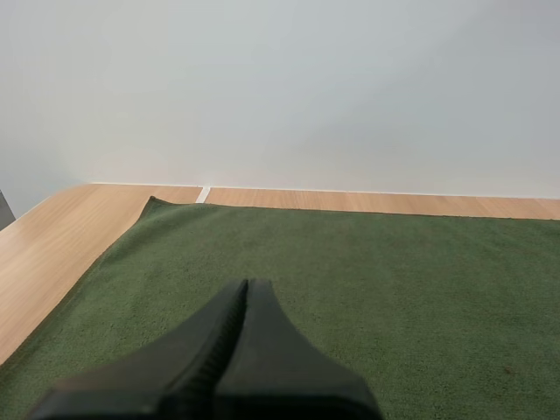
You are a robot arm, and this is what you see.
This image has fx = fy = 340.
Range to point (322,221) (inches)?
Roughly 16.3 in.
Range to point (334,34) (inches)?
Roughly 15.2 in.
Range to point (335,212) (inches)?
Roughly 17.1 in.
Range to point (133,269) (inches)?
Roughly 13.4 in.
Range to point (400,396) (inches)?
Roughly 8.8 in.
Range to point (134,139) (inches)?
Roughly 18.7 in.
